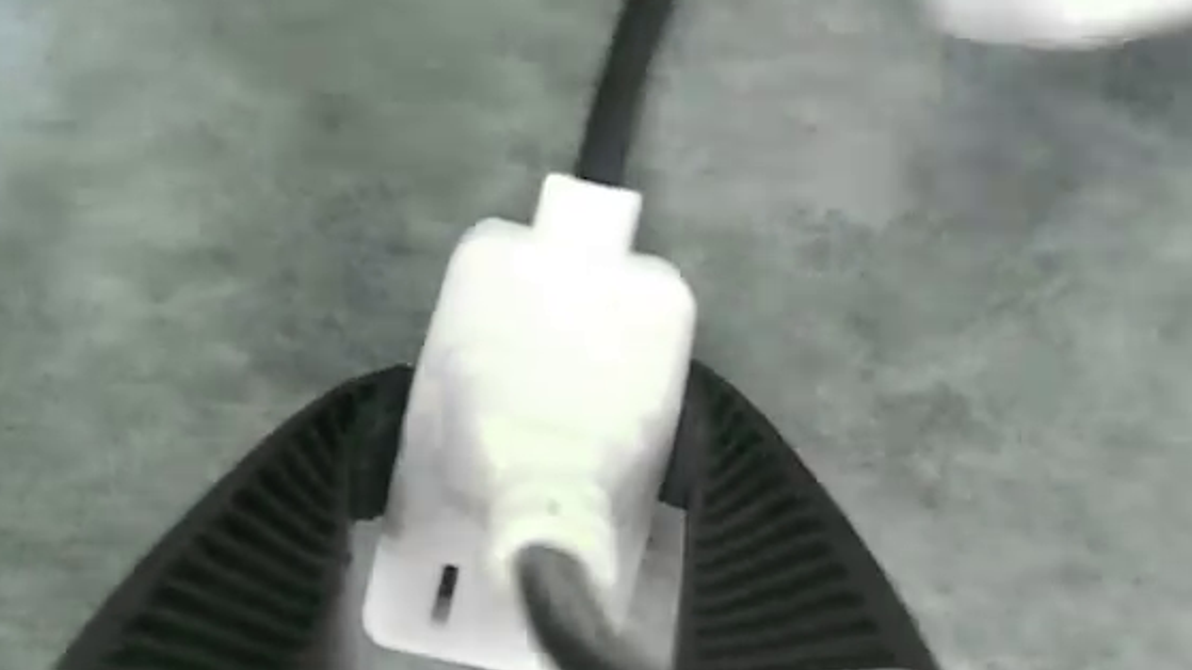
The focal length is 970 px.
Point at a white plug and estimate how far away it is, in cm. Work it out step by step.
Position in the image: (555, 359)
Edge pixels: (484, 667), (595, 187)
Apparent size = √((595 − 484)² + (667 − 187)²) = 493 px
Real size ≈ 6.2 cm
Distance from the camera = focal length × real size ÷ apparent size = 970 × 6.2 ÷ 493 = 12.2 cm
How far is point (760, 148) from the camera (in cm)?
12.3
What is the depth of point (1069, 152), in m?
0.124
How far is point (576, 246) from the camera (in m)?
0.124
